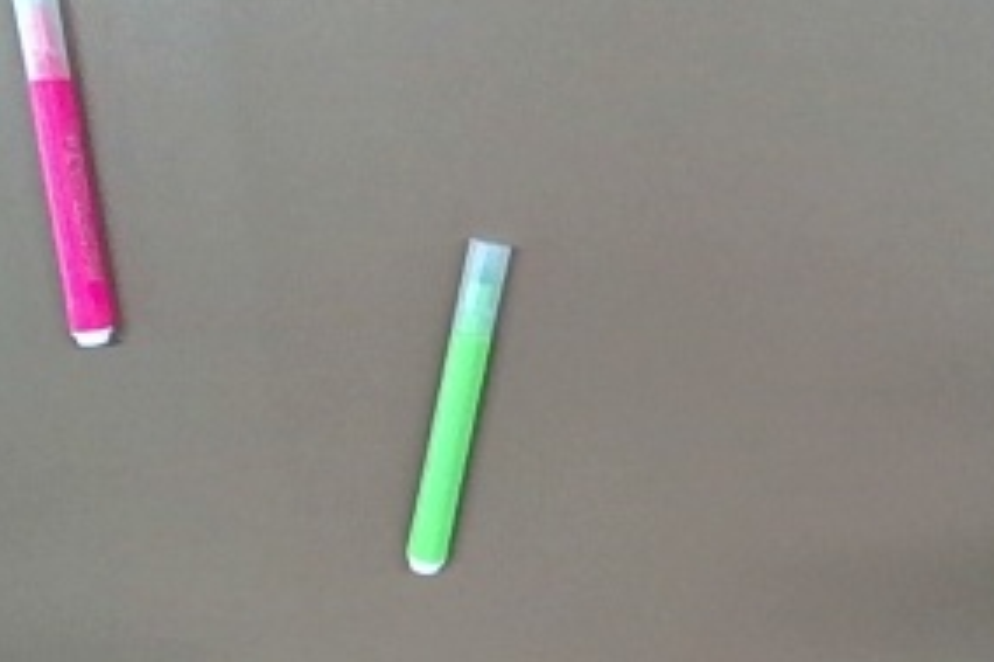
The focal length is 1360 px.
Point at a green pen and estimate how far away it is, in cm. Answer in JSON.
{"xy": [484, 257], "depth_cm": 50.7}
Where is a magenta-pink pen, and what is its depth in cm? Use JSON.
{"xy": [89, 299], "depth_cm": 50.6}
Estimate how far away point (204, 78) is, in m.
0.496
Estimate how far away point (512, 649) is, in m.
0.553
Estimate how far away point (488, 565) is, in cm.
54.4
